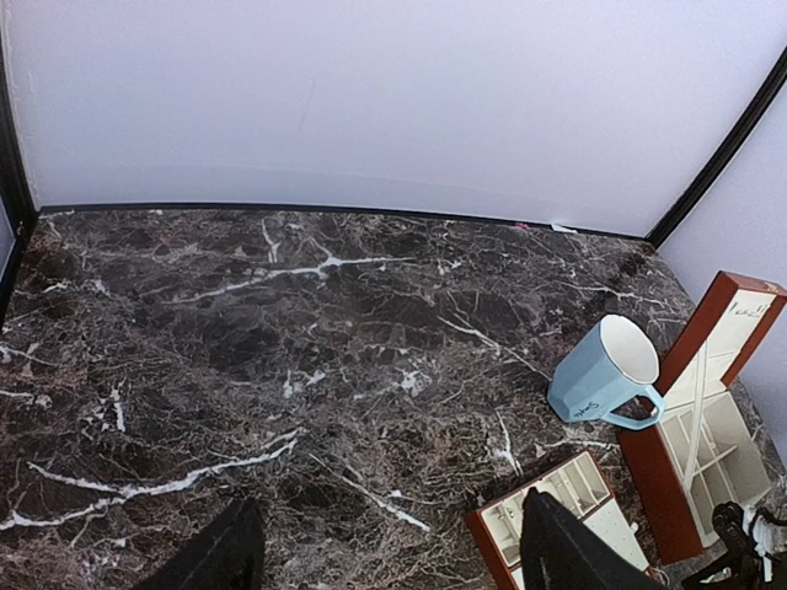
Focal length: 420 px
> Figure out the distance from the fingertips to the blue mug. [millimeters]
326 millimeters
